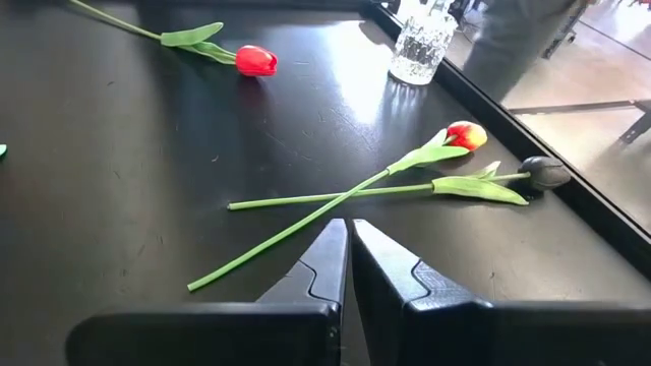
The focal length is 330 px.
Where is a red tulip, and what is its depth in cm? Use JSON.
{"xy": [256, 61], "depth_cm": 36.0}
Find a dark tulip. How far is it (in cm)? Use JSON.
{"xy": [550, 174], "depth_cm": 32.1}
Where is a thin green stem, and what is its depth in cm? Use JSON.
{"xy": [129, 26], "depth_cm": 40.3}
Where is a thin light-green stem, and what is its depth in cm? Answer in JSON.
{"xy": [308, 219], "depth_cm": 25.4}
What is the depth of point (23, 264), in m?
0.195
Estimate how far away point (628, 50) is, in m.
3.661
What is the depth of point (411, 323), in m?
0.056
